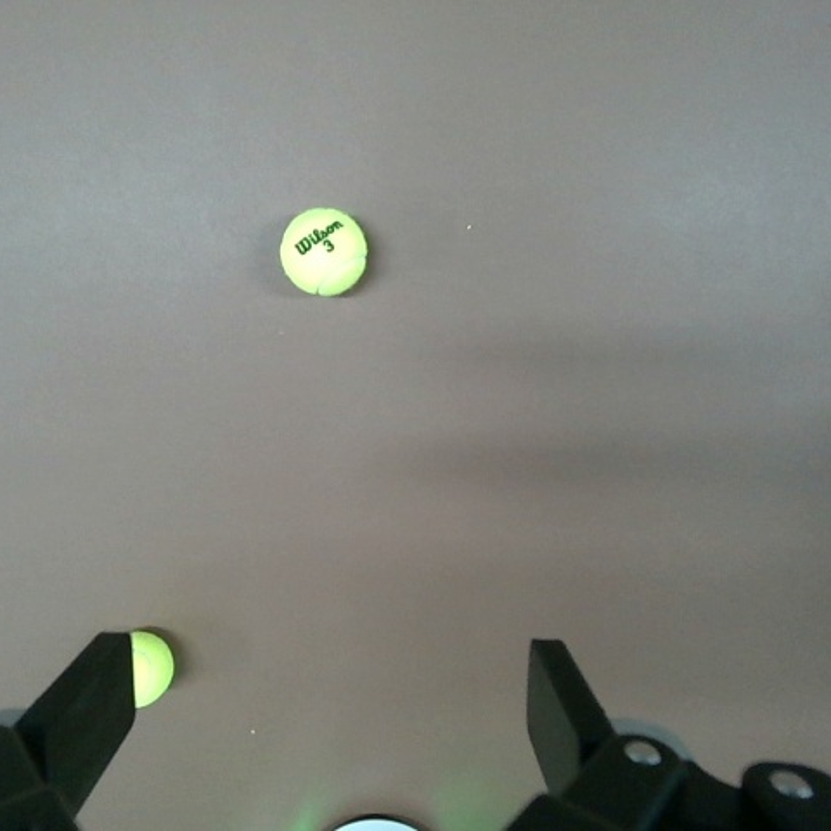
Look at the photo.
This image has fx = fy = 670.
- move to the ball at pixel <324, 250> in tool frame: 2.9 centimetres to the left, 16.4 centimetres up and 36.8 centimetres forward
